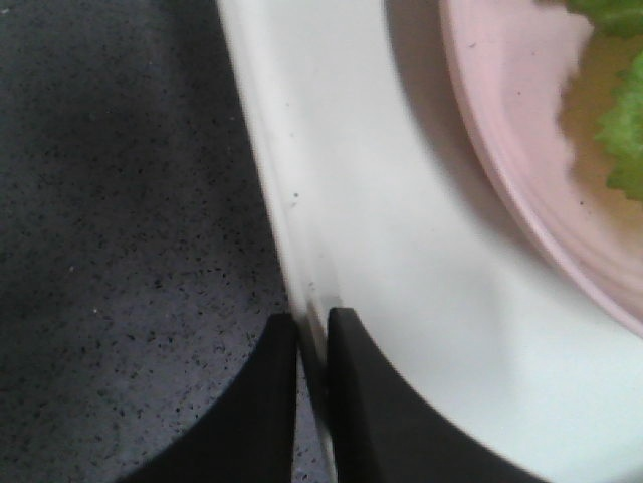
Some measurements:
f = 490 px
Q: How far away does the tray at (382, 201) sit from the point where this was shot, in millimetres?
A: around 140 mm
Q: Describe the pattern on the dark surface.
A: The dark surface is covered in small, lighter speckles.
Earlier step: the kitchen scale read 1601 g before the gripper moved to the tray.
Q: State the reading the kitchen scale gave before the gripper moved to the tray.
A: The kitchen scale read 1601 g.
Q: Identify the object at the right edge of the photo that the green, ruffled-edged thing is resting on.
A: It is a pink plate or shallow dish with a raised rim.
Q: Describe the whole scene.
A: A close-up view shows a white tray or board with a raised edge lying on a dark, speckled surface. A pink dish holding something green with ruffled edges sits on the right, and the dark tips of a gripper reach up from the bottom to the white edge.
